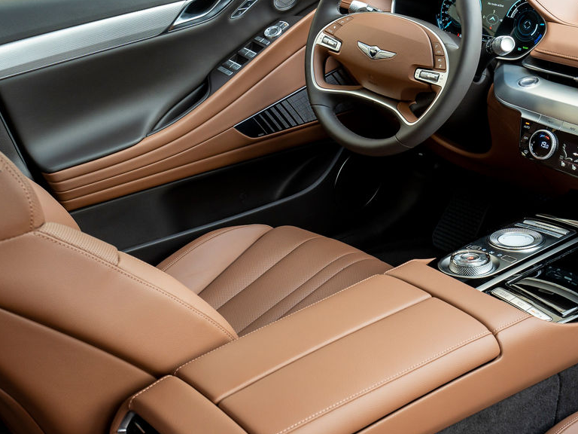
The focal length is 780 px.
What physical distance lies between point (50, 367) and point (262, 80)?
4.19 ft

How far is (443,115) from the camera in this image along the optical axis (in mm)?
1537

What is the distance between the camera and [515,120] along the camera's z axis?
177 cm

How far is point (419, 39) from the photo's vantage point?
1607mm

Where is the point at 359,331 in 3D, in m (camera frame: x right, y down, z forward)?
(0.11, 0.17, 1.19)

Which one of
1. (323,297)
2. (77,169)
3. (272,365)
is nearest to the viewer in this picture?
(272,365)

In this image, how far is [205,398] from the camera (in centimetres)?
109

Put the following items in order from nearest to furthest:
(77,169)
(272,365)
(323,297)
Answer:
(272,365) < (323,297) < (77,169)

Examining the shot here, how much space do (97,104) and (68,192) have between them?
0.24m

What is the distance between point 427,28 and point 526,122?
326 millimetres

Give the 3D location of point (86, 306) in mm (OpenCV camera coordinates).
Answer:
(-262, 116, 1058)

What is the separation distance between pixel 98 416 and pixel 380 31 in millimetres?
991

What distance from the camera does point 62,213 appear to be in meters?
1.21

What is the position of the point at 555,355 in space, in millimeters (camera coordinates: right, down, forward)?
(442, 230, 1279)

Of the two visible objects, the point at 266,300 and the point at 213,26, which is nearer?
the point at 266,300

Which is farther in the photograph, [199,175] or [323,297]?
[199,175]

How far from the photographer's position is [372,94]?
5.80ft

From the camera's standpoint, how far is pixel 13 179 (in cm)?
95

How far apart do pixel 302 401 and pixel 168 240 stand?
1171 mm

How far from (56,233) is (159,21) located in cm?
121

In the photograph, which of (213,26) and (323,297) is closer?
(323,297)

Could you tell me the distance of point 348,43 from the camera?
1768mm

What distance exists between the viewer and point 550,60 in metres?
1.68
